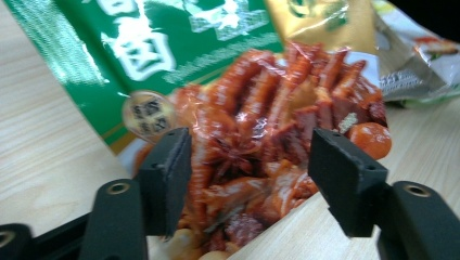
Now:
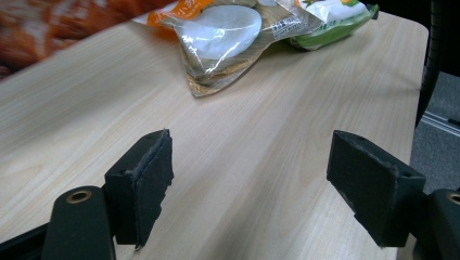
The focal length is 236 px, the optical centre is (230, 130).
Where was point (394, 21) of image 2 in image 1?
out of view
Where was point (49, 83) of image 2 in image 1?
hidden
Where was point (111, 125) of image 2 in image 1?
hidden
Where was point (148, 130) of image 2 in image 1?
hidden
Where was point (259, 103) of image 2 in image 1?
hidden
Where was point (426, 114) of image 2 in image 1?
out of view
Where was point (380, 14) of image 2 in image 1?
out of view
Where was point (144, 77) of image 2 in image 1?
hidden
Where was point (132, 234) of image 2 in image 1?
on the gripper
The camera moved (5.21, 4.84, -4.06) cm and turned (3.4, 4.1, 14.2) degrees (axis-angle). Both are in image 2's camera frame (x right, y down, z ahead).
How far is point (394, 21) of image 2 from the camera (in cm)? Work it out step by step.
Match in image 1: out of view, so can't triangulate
Estimated depth ≈ 35.4 cm
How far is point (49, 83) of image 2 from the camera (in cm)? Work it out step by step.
Match in image 1: hidden, so can't triangulate
Estimated depth ≈ 22.3 cm
